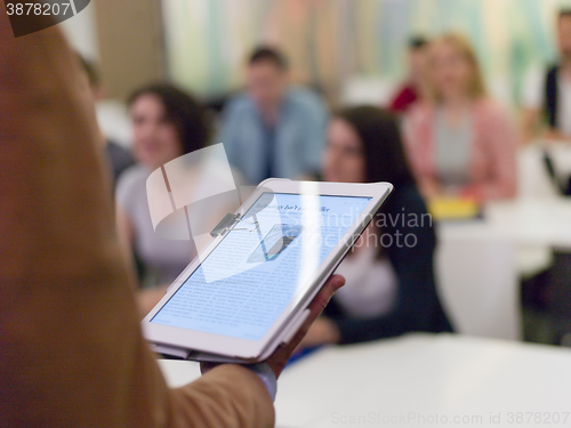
What's the camera depth reading for the pink top (feet)? Answer: 10
Relative to the camera, is the man in blue shirt nearer than the woman with blonde hair seen at 460,129? (yes/no) Answer: no
In this picture, how far from the camera is the point at 24,48 (feet)? Answer: 4
What depth does the camera see the point at 183,39 at (feet)? Answer: 16
